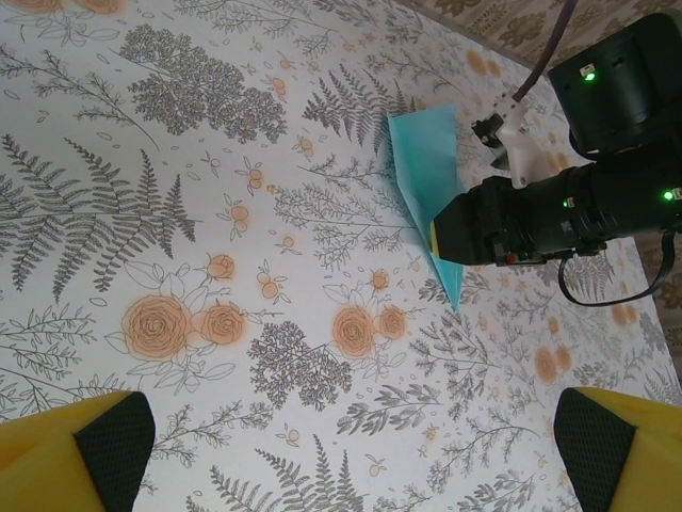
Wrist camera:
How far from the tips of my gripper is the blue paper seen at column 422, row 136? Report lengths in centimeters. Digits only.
37.8
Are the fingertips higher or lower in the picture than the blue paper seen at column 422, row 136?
lower
